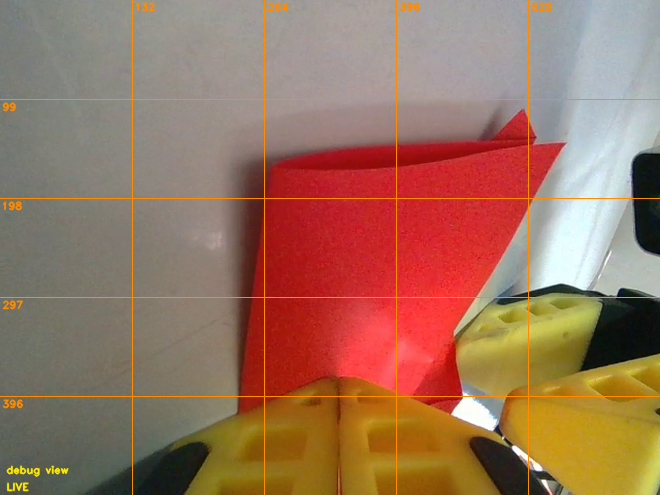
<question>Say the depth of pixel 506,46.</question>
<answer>~9.7 cm</answer>
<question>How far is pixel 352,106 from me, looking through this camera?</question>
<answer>~6.5 cm</answer>
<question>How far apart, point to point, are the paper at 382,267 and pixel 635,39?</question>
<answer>~20.7 cm</answer>
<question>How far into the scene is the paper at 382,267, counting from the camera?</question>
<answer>~8.1 cm</answer>
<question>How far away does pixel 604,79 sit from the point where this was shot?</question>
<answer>~18.0 cm</answer>
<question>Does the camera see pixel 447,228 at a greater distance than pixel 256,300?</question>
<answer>yes</answer>
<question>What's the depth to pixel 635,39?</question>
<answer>~19.5 cm</answer>
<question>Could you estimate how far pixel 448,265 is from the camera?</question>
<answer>~10.3 cm</answer>
